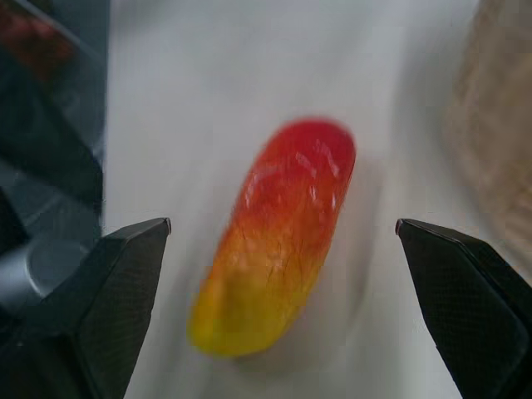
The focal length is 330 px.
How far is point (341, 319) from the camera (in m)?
0.153
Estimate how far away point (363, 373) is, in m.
0.139
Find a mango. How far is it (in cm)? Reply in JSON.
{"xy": [278, 233], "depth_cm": 13.2}
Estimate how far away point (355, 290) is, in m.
0.158
